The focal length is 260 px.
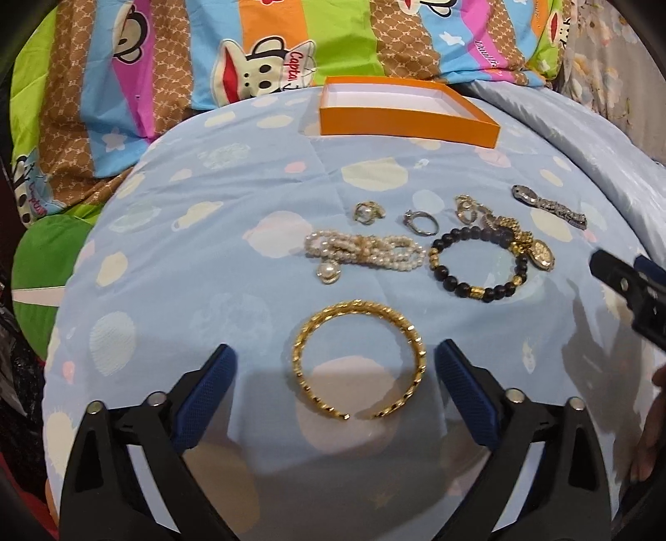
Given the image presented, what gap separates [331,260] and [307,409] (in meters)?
0.079

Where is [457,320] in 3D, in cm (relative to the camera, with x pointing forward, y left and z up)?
(12.1, -6.5, -2.6)

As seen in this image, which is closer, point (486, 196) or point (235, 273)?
point (235, 273)

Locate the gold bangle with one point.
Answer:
(360, 358)

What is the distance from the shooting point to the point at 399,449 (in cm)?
8.8

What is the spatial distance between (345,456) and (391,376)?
4.2 centimetres

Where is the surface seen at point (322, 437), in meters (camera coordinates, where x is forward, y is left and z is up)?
(0.093, 0.005, -0.072)

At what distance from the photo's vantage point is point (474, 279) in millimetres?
134

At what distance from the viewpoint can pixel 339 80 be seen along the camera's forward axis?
342 millimetres

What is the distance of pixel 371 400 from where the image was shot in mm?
102

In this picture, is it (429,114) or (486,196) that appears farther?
(429,114)

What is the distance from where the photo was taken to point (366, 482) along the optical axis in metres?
0.080

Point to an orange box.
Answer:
(400, 125)

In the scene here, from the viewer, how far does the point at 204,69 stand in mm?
344

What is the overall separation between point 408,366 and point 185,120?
1.701 ft

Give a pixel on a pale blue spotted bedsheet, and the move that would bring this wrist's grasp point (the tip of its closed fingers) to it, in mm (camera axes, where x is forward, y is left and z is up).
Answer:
(233, 233), offset (34, 68, 60)

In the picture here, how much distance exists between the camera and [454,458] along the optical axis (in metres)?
0.081

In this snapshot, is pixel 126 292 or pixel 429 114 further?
pixel 429 114

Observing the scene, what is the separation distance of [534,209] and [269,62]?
19.86 inches

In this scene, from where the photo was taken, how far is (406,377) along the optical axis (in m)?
0.107
